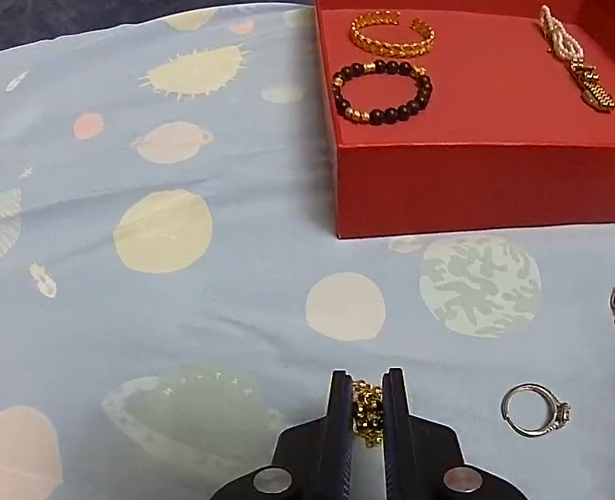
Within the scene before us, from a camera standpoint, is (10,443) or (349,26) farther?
(349,26)

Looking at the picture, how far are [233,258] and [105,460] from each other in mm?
94

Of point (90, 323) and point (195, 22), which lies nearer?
point (90, 323)

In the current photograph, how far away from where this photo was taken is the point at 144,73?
11.43 inches

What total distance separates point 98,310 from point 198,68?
17.9 cm

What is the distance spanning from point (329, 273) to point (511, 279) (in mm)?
74

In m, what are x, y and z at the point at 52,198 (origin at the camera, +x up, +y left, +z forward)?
(0.027, 0.131, 0.220)

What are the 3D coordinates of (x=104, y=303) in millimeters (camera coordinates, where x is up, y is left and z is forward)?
(-21, 83, 183)

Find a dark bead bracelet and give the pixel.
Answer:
[382,93]

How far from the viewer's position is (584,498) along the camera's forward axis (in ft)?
0.416

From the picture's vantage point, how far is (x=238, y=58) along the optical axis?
0.298m

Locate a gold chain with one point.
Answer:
[367,413]

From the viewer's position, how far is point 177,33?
0.322 m

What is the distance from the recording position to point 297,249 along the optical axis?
197mm

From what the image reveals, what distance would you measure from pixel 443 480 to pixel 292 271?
126 mm

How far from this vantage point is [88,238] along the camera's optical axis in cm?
20.3

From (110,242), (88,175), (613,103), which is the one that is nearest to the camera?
(110,242)

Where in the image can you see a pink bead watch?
(578, 62)

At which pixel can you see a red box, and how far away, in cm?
[539,190], 18.1 cm

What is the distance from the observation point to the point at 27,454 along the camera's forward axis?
0.470ft

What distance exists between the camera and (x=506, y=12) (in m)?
0.341

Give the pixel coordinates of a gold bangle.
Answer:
[392, 32]
